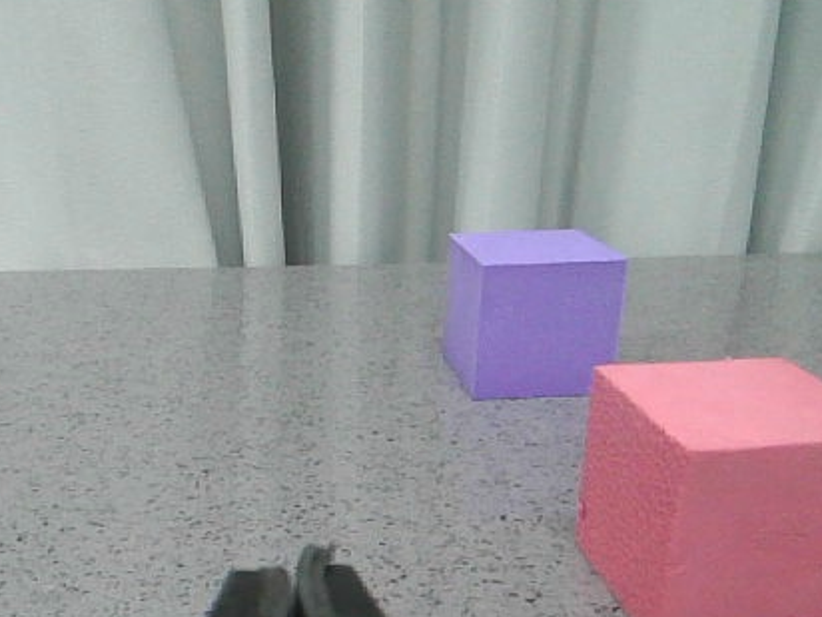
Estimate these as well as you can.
Question: If the lens is focused on the purple foam cube at [537, 294], should I tell the photographer to turn the focus farther or nearer to sharpen the pink foam cube at [741, 490]?
A) nearer
B) farther
Answer: A

Question: Scrolling through this picture from its upper end, which of the purple foam cube at [537, 294] or the pink foam cube at [741, 490] do you come across first?
A) the purple foam cube
B) the pink foam cube
Answer: A

Question: First claim: the purple foam cube at [537, 294] is not nearer the camera than the pink foam cube at [741, 490]. Second claim: the pink foam cube at [741, 490] is not nearer the camera than the purple foam cube at [537, 294]. Which is accurate, the first claim or the second claim?
A) the second claim
B) the first claim
Answer: B

